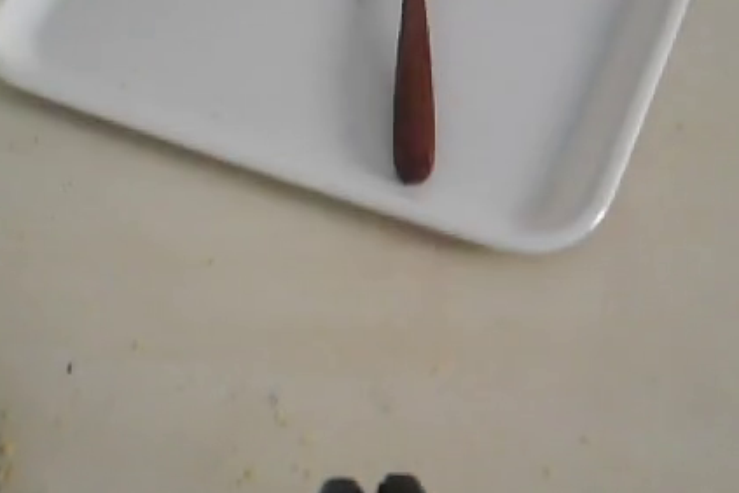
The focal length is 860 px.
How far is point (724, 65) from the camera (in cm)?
32.4
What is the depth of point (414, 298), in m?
0.309
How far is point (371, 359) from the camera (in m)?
0.303
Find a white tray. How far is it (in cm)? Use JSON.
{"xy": [236, 44], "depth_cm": 34.8}
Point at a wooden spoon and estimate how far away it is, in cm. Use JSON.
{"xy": [416, 119], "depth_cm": 32.0}
